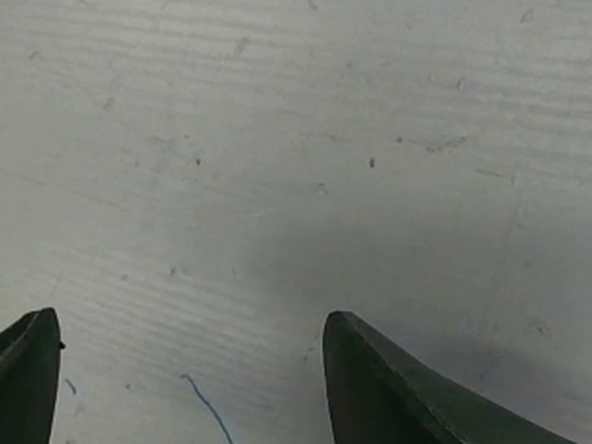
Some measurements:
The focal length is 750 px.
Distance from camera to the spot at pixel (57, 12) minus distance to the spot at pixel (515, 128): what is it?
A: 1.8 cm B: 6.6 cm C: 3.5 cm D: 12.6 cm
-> C
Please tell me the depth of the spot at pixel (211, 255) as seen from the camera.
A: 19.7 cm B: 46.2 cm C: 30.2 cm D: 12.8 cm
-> A
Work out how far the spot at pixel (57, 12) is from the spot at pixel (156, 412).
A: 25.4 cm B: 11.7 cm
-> B
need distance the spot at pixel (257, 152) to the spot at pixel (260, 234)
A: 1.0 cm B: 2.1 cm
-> B
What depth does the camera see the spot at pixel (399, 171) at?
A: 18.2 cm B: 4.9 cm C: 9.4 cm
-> A
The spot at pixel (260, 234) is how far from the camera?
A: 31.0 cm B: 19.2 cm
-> B
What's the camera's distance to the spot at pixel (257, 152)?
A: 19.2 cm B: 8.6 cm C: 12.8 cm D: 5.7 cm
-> A
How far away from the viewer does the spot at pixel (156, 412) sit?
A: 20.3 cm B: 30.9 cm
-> A
